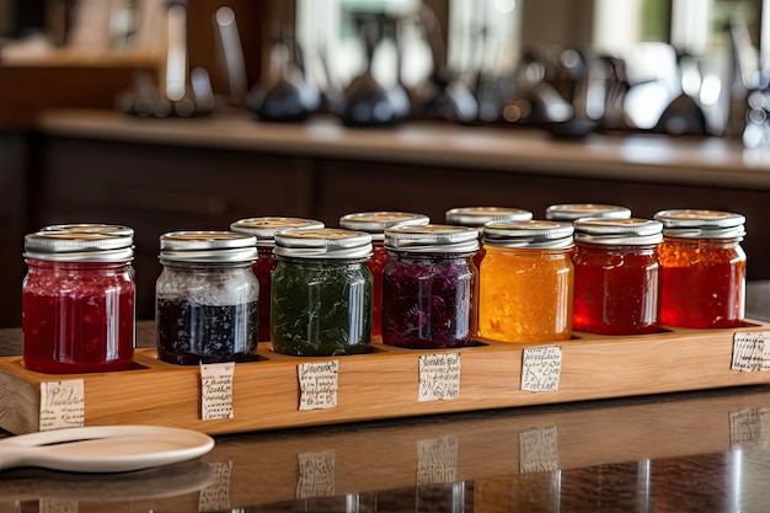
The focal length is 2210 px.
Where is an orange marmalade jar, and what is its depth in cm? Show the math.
Position in the image: (527, 282)
Opposite edges: (522, 341), (530, 220)
Apparent size = sqrt((530 - 522)^2 + (341 - 220)^2) = 121 px
Physical size: about 8.8 cm
Distance from the camera = focal length * physical size / apparent size = 2210 * 8.8 / 121 = 160.7 cm
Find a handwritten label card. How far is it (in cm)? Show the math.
Position in the image: (217, 390)
Opposite edges: (214, 418), (218, 363)
Apparent size = sqrt((218 - 214)^2 + (418 - 363)^2) = 55 px
Physical size: about 3.7 cm
Distance from the camera = focal length * physical size / apparent size = 2210 * 3.7 / 55 = 148.7 cm
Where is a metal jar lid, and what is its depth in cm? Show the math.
Position in the image: (81, 244)
Opposite edges: (25, 244), (133, 242)
Apparent size = sqrt((133 - 25)^2 + (244 - 242)^2) = 108 px
Physical size: about 7.2 cm
Distance from the camera = focal length * physical size / apparent size = 2210 * 7.2 / 108 = 147.3 cm
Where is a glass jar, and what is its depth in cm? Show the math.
Position in the image: (79, 299)
Opposite edges: (74, 372), (84, 224)
Apparent size = sqrt((84 - 74)^2 + (372 - 224)^2) = 148 px
Physical size: about 9.8 cm
Distance from the camera = focal length * physical size / apparent size = 2210 * 9.8 / 148 = 146.3 cm
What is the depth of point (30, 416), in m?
1.420
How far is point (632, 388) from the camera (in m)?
1.626
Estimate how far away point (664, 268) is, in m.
1.695
